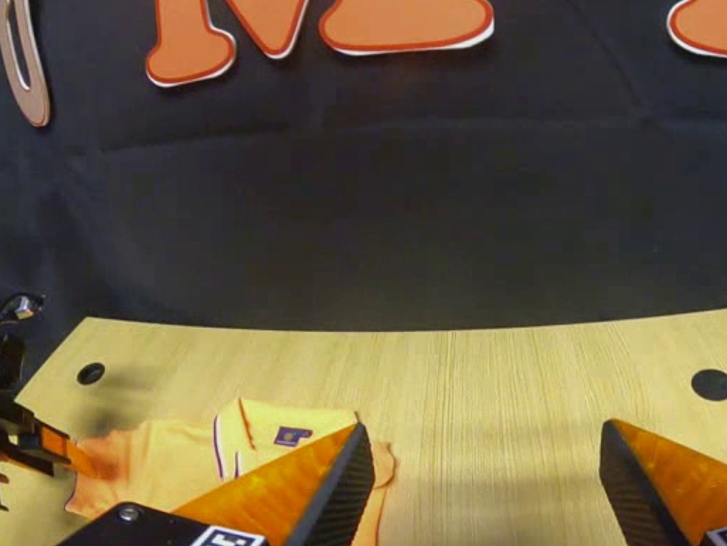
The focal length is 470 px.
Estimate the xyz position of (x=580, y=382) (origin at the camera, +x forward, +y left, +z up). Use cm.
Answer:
(45.8, -23.7, -14.5)

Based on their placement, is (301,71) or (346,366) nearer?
(301,71)

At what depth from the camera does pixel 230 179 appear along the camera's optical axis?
50.9cm

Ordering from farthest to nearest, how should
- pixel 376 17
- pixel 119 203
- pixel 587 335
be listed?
pixel 119 203 > pixel 587 335 > pixel 376 17

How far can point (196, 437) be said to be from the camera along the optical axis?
486 mm

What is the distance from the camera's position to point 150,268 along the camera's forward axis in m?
0.647

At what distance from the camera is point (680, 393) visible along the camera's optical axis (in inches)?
15.44

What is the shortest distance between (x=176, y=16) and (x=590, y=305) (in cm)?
62.6

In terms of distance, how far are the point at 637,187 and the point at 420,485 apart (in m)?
0.410

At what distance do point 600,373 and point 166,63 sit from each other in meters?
0.632

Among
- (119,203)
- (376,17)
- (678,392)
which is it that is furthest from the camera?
(119,203)

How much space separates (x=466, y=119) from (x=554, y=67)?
0.335 ft

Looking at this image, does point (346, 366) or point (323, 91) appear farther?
point (346, 366)

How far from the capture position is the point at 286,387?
55.6 cm

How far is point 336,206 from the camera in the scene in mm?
503

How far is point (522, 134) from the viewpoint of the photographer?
397 mm

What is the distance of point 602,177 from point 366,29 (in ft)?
0.951

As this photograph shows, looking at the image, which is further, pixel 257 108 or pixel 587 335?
pixel 587 335

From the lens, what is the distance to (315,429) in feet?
1.571

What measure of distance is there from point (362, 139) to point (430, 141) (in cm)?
6.9

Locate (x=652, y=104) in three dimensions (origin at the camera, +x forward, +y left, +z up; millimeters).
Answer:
(340, -267, 183)

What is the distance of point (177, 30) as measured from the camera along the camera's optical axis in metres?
0.393

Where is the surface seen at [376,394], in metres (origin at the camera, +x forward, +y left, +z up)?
(0.520, -0.010, -0.162)
